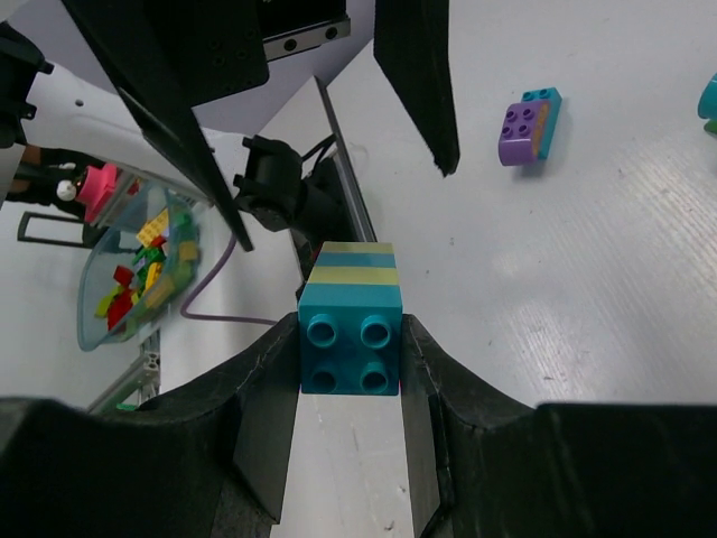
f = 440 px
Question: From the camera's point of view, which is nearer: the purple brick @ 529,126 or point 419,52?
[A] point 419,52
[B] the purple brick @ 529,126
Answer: A

